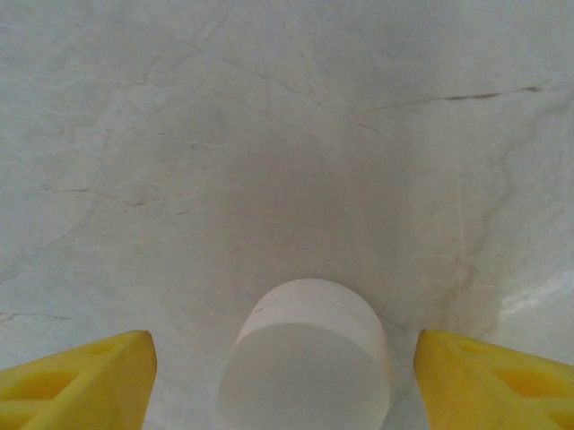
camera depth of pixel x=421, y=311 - 97 mm.
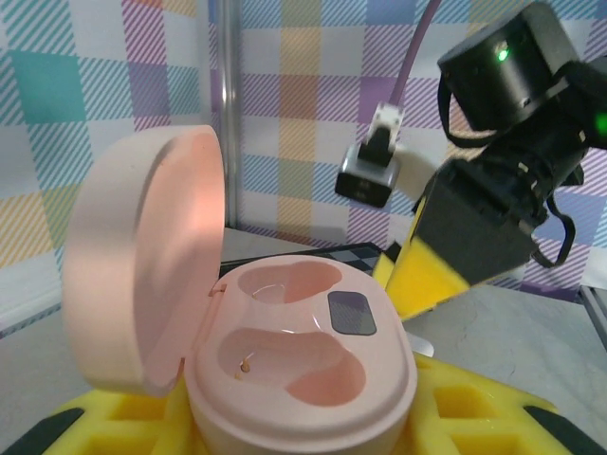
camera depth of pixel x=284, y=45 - 763 mm.
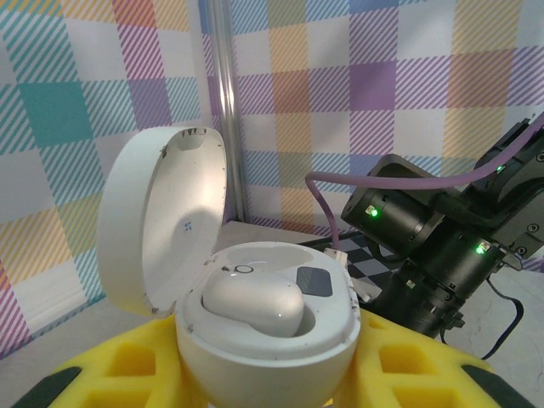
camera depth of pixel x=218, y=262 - 85 mm.
